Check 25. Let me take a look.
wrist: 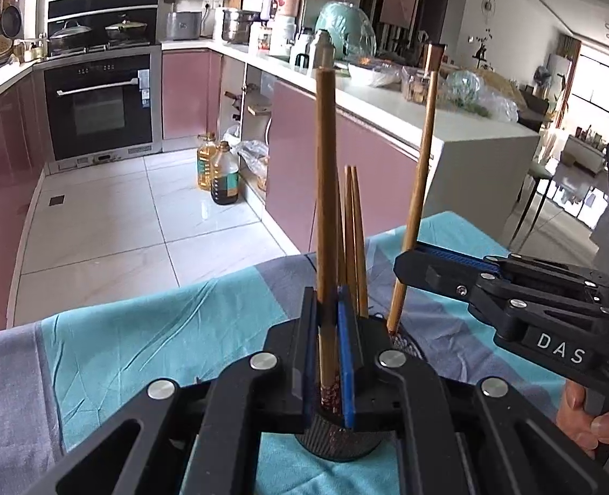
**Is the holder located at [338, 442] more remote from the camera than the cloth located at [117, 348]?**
no

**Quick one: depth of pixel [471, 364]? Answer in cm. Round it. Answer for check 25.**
29 cm or so.

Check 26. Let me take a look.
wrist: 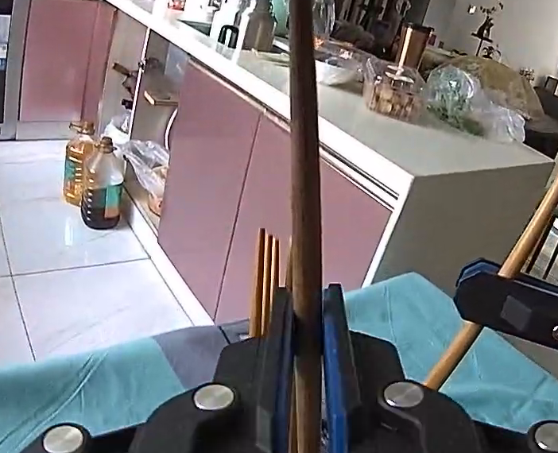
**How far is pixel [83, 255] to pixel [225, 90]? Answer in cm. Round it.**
Around 82 cm.

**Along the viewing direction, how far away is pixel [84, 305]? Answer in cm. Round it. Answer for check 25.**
I'd say 108 cm.

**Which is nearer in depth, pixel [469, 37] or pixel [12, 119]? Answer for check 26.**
Pixel [12, 119] is nearer the lens.

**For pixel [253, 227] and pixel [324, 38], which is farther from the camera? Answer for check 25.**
Pixel [253, 227] is the more distant one.

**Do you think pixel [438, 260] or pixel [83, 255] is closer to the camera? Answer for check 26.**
Should be pixel [438, 260].

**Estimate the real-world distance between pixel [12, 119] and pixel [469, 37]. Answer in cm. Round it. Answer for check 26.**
395 cm

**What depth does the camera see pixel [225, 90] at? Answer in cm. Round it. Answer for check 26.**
110 cm or so.

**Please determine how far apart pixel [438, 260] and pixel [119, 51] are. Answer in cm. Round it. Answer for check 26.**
149 cm

